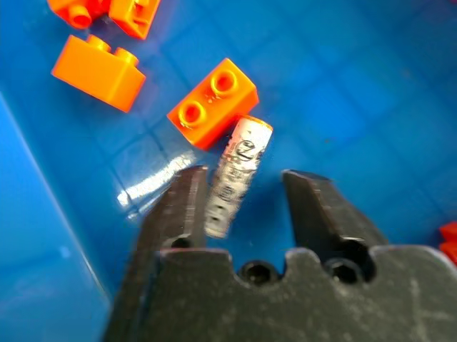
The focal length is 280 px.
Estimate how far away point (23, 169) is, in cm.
12.6
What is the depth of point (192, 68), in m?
0.12
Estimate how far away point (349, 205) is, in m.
0.08
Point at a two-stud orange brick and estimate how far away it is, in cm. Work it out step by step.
Pixel: (211, 102)
Edges: (184, 136), (246, 76)
Apparent size = √((246 - 184)² + (136 - 76)²) = 86 px
Real size ≈ 3.1 cm
Distance from the camera = focal length · real size / apparent size = 280 · 3.1 / 86 = 10.1 cm
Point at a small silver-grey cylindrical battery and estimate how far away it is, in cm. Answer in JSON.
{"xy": [235, 177], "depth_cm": 10.6}
